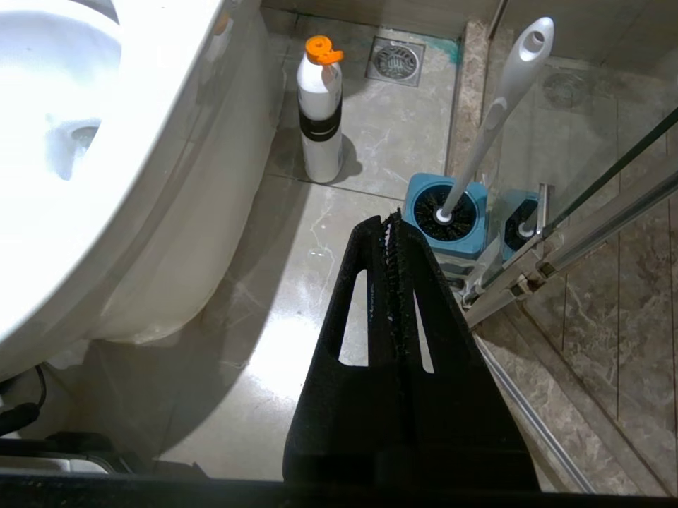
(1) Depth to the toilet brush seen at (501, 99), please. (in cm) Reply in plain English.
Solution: The distance between the lens and the toilet brush seen at (501, 99) is 36.3 cm.
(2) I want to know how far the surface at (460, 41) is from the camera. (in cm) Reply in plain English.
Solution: Seen from the camera, the surface at (460, 41) lies at a depth of 85.9 cm.
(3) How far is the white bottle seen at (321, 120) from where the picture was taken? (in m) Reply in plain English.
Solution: Seen from the camera, the white bottle seen at (321, 120) lies at a depth of 0.606 m.
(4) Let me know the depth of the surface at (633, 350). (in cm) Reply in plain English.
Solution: The surface at (633, 350) is at a depth of 66.1 cm.
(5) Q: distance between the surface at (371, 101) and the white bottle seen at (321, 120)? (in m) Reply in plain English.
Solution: Between the surface at (371, 101) and the white bottle seen at (321, 120), the distance is 0.247 m.
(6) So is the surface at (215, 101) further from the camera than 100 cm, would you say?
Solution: nope
